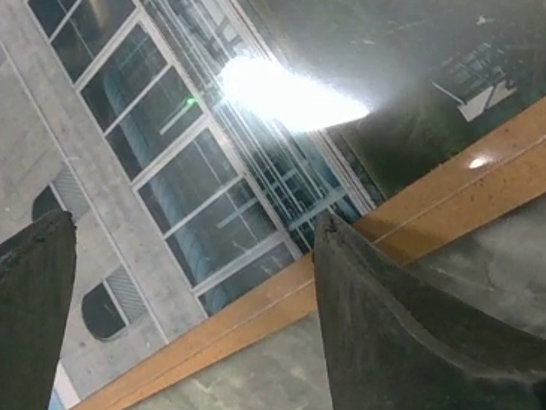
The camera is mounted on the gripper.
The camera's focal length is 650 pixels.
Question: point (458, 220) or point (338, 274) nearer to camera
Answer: Point (338, 274).

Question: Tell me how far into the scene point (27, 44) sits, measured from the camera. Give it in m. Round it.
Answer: Around 0.20 m.

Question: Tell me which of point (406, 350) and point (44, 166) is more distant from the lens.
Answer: Point (44, 166).

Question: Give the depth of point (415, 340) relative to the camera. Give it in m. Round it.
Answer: Around 0.08 m.

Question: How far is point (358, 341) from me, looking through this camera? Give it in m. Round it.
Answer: Around 0.10 m.

